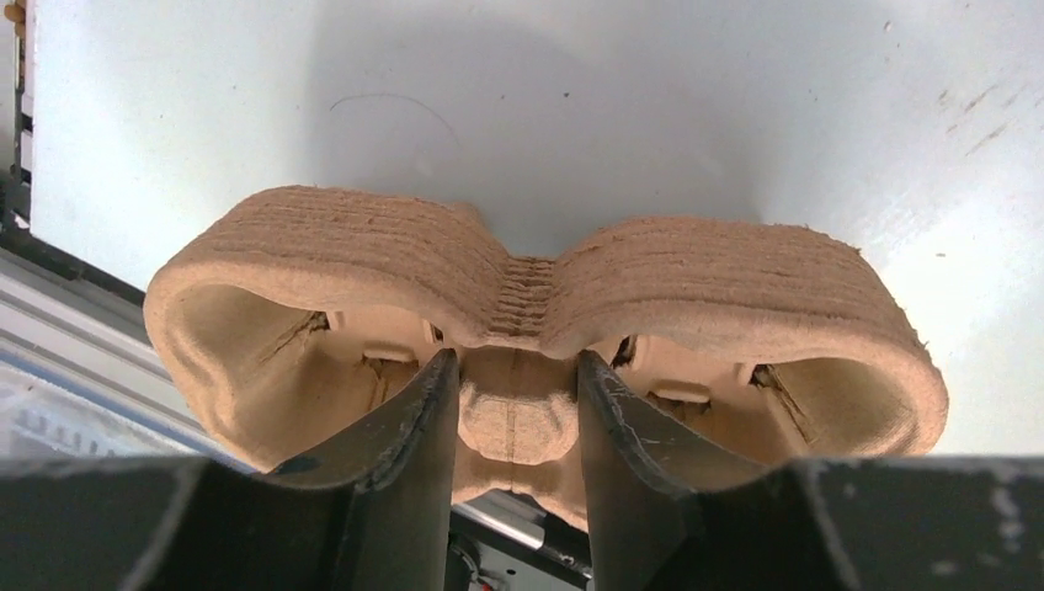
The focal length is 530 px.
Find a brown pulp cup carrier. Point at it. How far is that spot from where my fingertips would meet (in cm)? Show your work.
Where the fingertips would meet: pixel (519, 360), depth: about 14.9 cm
Brown pulp cup carrier: pixel (741, 317), depth: about 11.5 cm
Forward = object depth - fingertip depth = 11.5 - 14.9 = -3.4 cm
Right of the fingertips: about 4.9 cm
Down from the fingertips: about -1.3 cm
Straight-line distance = sqrt(forward^2 + right^2 + down^2) = sqrt((-3.4)^2 + 4.9^2 + (-1.3)^2) = 6.1 cm
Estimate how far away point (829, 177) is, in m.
0.183
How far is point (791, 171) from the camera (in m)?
0.183
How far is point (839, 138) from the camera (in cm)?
17.6
